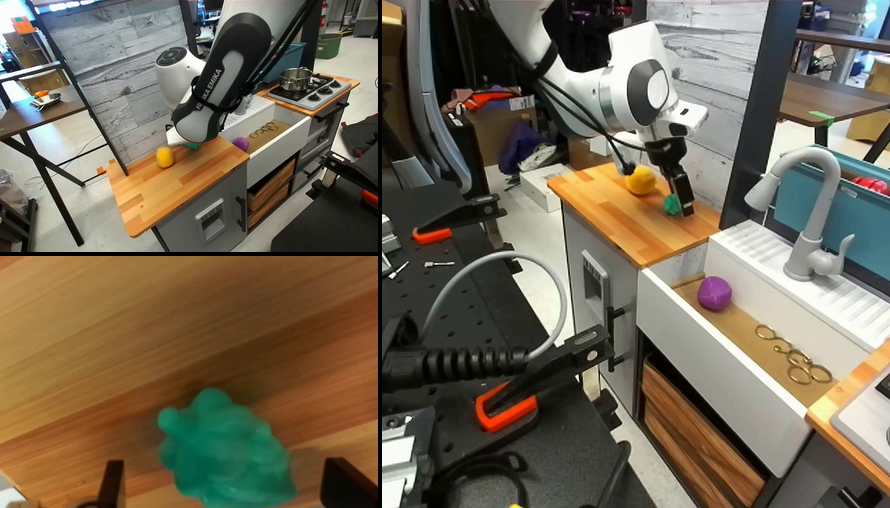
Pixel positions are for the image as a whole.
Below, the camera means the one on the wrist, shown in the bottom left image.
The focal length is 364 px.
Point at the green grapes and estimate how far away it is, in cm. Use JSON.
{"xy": [227, 453], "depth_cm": 12.4}
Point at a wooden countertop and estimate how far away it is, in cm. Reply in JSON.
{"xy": [80, 338], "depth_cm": 13.6}
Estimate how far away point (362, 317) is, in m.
0.130
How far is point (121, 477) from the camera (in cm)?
14.0
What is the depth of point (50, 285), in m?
0.123
